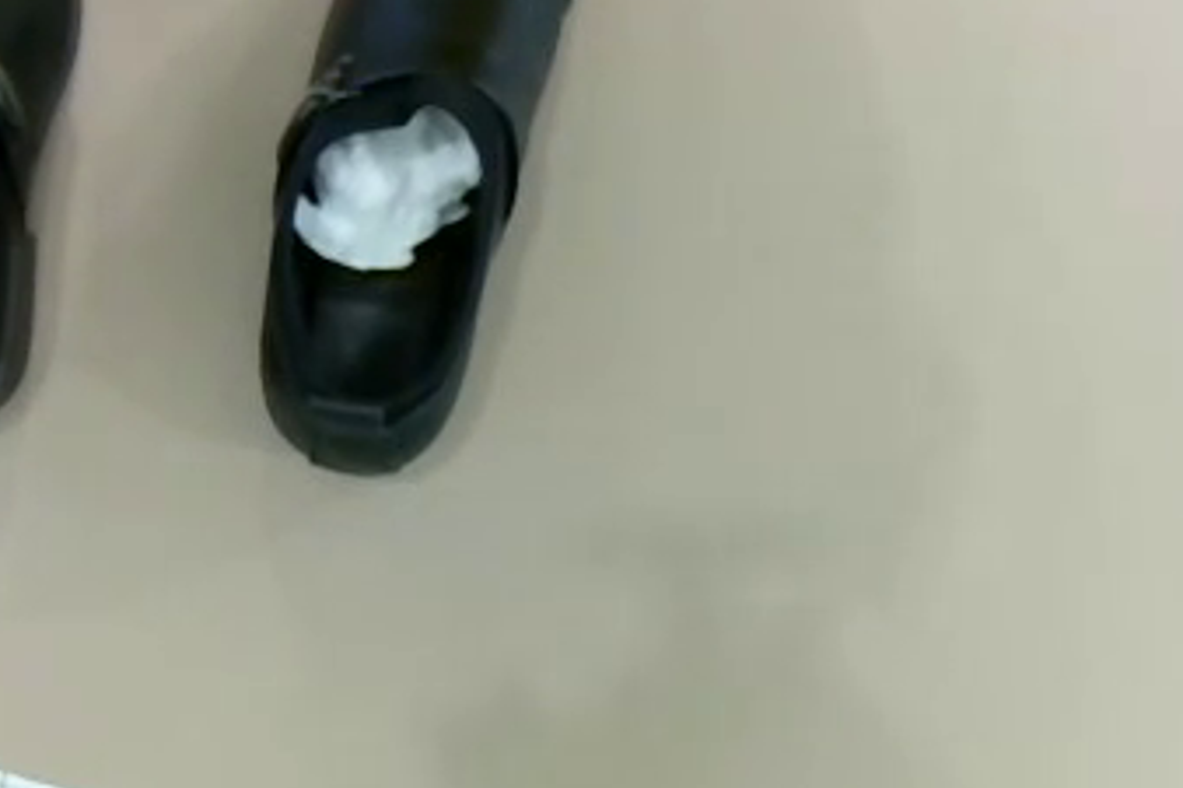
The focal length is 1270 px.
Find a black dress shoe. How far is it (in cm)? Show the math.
Position in the image: (453, 1)
Opposite edges: (309, 99), (521, 162)
Size in the image = √((521 − 309)² + (162 − 99)²) = 221 px
Actual size ≈ 7.2 cm
Depth = focal length × actual size ÷ size in the image = 1270 × 7.2 ÷ 221 = 41.4 cm
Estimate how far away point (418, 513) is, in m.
0.482
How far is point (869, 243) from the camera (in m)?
0.494
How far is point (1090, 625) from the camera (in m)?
0.509
